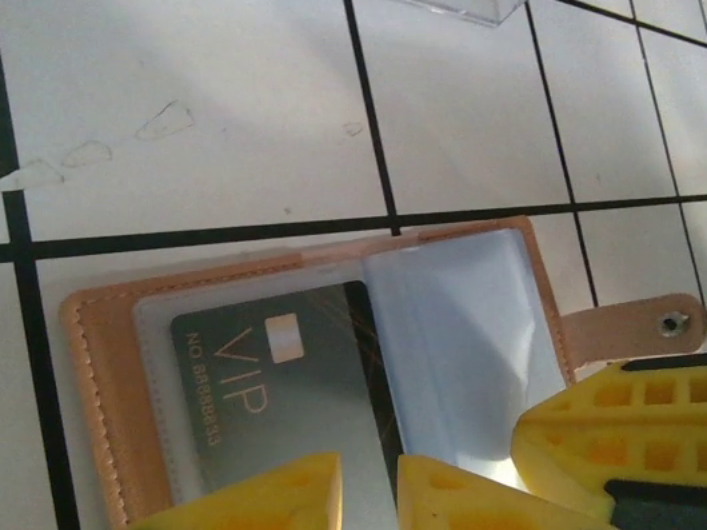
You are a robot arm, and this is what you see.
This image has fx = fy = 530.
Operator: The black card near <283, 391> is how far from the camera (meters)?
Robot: 0.126
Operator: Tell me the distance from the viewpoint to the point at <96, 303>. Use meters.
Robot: 0.113
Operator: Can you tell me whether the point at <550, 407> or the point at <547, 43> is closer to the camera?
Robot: point at <550, 407>
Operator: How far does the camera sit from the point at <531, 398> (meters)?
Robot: 0.172
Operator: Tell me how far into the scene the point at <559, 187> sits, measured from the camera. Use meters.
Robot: 0.220
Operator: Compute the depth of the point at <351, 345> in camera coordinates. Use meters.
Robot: 0.139
